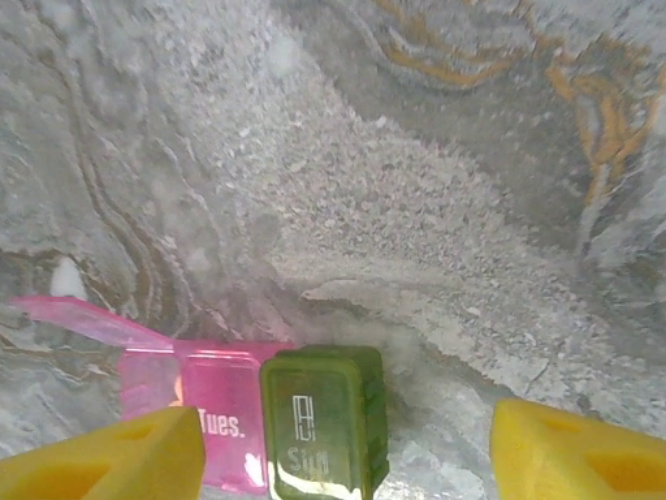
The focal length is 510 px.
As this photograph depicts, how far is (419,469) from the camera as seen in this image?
0.144 meters

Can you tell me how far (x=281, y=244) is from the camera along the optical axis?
0.160 m

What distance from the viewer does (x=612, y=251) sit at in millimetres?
120

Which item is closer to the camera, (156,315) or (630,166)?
(630,166)

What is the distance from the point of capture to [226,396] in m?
0.146

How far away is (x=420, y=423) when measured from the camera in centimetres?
14.4

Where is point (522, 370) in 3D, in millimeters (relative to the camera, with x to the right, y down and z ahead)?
(49, 31, 130)

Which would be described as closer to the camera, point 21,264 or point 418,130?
point 418,130

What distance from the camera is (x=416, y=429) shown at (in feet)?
0.473

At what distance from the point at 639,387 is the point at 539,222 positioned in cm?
4.5

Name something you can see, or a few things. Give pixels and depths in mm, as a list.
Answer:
- containers (236, 423): 144 mm

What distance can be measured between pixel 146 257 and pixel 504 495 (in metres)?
0.144

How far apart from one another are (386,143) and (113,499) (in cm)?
10.9

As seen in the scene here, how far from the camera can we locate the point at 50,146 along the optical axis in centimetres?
20.7

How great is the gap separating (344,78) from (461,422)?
0.336ft

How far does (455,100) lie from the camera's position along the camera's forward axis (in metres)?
0.134

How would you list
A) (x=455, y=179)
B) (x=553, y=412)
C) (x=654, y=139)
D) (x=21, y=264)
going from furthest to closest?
(x=21, y=264), (x=455, y=179), (x=654, y=139), (x=553, y=412)

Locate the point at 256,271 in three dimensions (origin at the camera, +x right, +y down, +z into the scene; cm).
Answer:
(-2.5, 0.7, 16.5)
